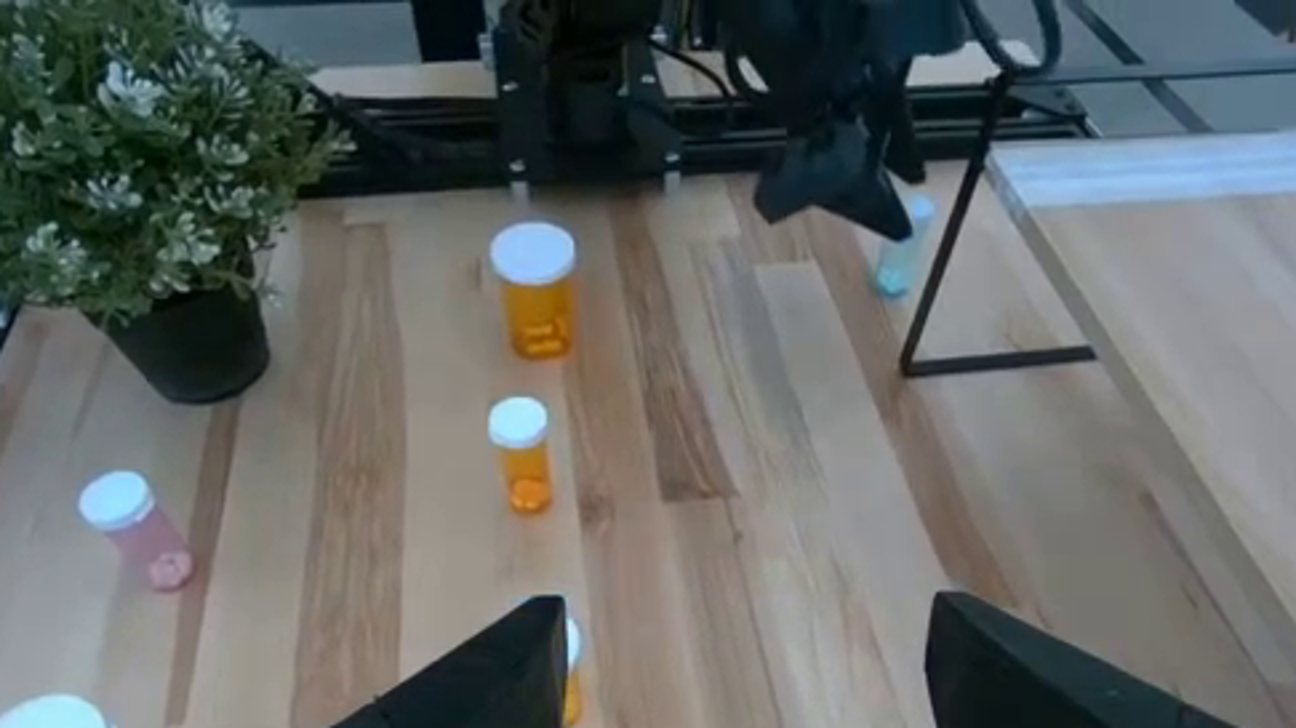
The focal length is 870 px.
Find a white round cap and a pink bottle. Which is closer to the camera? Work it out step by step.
White round cap: at (532, 254), depth ≈ 46.7 cm
Pink bottle: at (116, 502), depth ≈ 36.2 cm
Depths: 36.2 < 46.7
Answer: pink bottle
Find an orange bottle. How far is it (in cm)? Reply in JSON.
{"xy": [518, 412], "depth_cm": 40.1}
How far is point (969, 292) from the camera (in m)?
0.563
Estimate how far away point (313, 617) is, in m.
0.401
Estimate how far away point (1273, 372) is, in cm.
31.3
